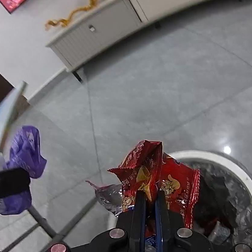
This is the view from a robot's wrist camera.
closer to viewer the red snack bag at [175, 184] vs the point at [67, 1]: The red snack bag at [175, 184]
depth reading for the point at [10, 99]: 37 centimeters
range the red snack bag at [175, 184] to the point at [153, 190]: 2 centimeters
camera proximity the point at [250, 99] vs the point at [121, 215]: The point at [121, 215]
camera range to the point at [161, 216]: 8 centimeters
distance from the point at [250, 99] to the point at [161, 216]: 67 centimeters
nearest to cam (the point at [153, 190]|the point at [163, 234]): The point at [163, 234]
